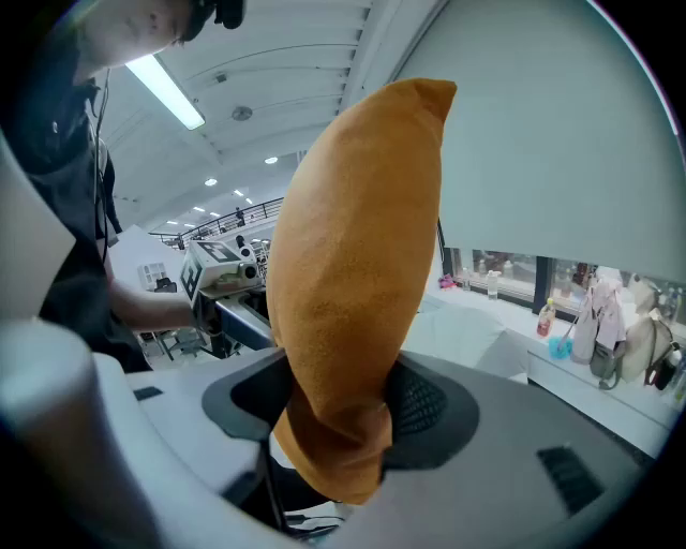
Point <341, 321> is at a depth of 0.06 meters.
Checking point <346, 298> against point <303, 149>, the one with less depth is point <346, 298>.
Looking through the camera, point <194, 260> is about 0.17 meters away.
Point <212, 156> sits 1.63 meters from the camera.
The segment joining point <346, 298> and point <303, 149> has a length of 3.03 meters.
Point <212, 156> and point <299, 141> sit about 1.34 meters from each other.
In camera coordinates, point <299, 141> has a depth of 2.15 meters.
